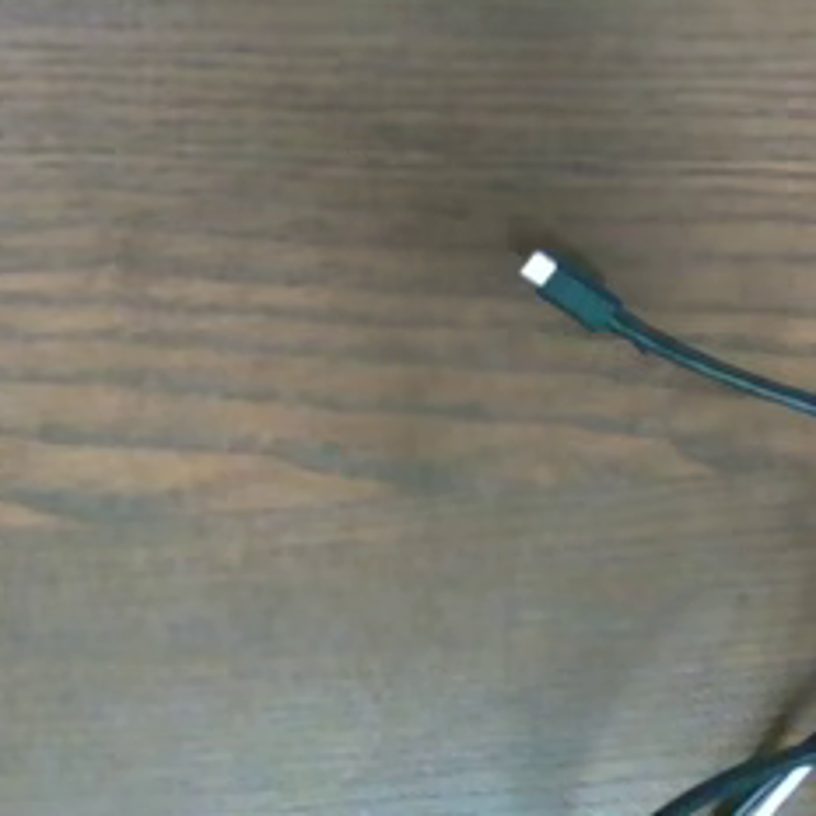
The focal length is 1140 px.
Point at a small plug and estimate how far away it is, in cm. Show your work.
Location: (558, 281)
Edge pixels: (527, 260), (617, 320)
Apparent span = √((617 - 527)² + (320 - 260)²) = 108 px
Physical span ≈ 3.0 cm
Distance = focal length × physical span / apparent span = 1140 × 3.0 / 108 = 31.7 cm
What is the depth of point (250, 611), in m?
0.299
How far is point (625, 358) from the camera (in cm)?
32.2
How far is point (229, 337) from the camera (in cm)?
30.8
